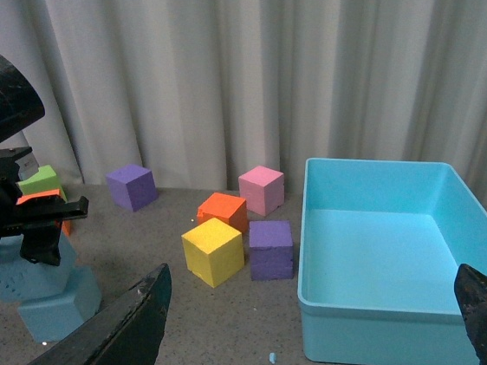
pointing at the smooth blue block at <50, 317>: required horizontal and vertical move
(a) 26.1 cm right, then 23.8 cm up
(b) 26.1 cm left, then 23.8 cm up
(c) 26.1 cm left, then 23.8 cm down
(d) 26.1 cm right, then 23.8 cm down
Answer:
c
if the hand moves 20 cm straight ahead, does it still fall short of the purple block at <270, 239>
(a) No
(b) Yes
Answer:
b
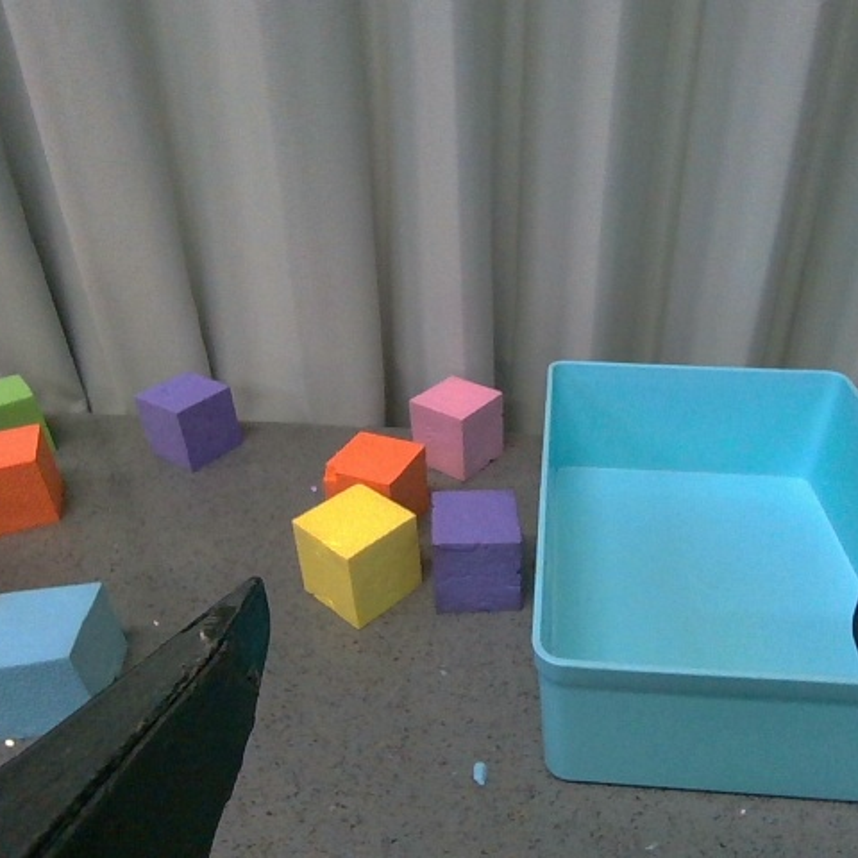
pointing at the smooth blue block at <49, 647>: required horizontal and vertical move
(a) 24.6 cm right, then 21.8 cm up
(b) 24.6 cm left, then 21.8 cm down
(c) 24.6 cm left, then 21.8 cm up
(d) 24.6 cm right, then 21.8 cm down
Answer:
b
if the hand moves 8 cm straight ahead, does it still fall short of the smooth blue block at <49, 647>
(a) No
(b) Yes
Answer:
b
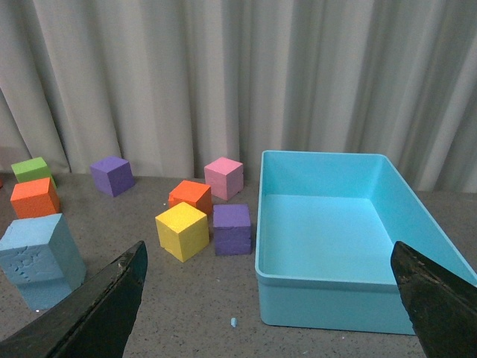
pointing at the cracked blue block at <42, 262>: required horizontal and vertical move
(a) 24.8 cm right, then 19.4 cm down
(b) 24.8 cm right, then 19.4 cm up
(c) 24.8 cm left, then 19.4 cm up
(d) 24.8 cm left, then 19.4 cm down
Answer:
d
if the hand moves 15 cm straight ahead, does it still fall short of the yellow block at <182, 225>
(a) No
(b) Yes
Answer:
b
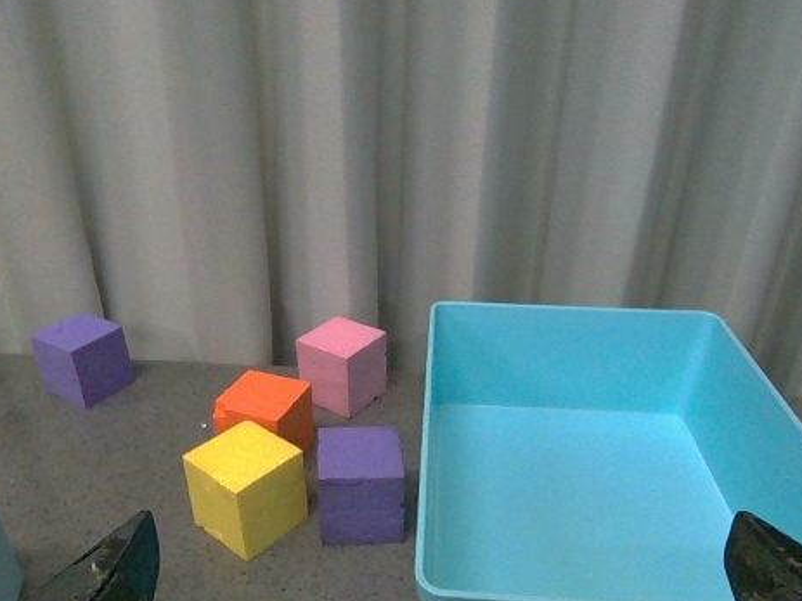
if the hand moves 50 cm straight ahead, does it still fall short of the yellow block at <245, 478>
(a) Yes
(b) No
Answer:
b
